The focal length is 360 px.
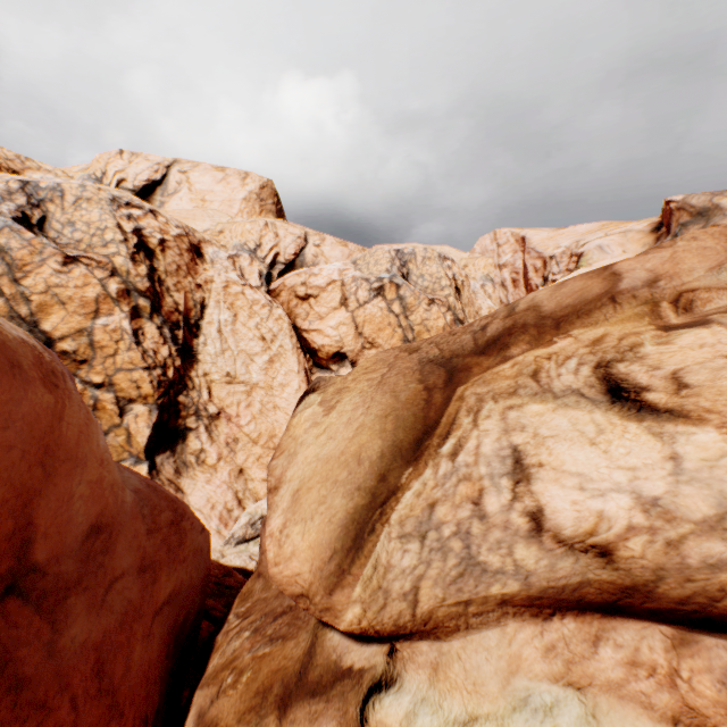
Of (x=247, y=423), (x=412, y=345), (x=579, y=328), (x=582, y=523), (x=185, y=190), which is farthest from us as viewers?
(x=185, y=190)

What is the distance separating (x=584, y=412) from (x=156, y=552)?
293 inches

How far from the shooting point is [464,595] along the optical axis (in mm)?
3715

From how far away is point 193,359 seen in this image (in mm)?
26344

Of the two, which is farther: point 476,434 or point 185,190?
point 185,190

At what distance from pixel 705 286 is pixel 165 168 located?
73.0 meters

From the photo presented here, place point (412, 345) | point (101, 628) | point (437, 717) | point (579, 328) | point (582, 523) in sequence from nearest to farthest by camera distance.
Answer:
point (582, 523)
point (437, 717)
point (101, 628)
point (579, 328)
point (412, 345)

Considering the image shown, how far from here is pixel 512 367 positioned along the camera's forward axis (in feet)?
20.9

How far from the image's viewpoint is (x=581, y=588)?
10.7 feet

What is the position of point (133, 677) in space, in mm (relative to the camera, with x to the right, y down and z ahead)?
(-3164, 4320, 5000)

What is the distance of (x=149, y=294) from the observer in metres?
23.3

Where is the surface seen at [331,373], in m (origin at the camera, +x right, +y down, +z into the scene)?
(-2.99, 0.89, 33.62)

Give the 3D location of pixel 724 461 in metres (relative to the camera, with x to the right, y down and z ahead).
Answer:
(2.81, 0.77, 2.83)

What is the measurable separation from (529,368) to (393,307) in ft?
97.2

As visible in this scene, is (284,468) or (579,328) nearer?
(284,468)

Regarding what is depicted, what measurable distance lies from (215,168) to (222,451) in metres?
56.0

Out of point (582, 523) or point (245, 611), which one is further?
point (245, 611)

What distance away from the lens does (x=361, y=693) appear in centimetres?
433

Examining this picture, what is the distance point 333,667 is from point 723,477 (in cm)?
484

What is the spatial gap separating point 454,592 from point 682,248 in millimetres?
7947

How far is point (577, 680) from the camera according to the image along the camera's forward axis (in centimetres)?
346

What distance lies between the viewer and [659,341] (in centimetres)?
555

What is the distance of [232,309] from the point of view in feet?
96.6
